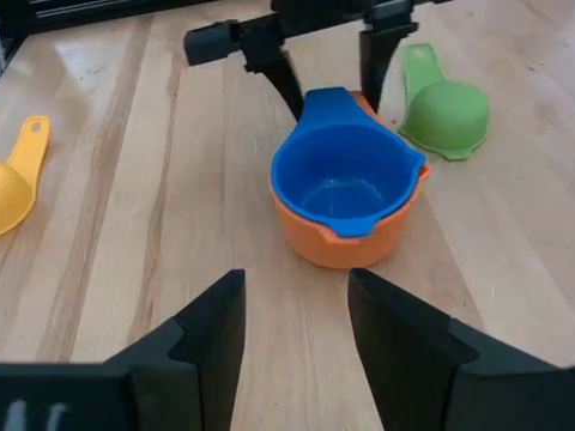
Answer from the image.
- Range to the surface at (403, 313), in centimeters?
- 8 cm
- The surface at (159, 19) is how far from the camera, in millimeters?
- 484 mm
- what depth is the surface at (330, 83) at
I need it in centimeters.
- 36 cm
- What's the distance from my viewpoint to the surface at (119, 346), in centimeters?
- 22 cm
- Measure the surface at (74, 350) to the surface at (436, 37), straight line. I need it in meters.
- 0.41 m
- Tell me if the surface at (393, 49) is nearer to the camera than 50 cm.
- yes
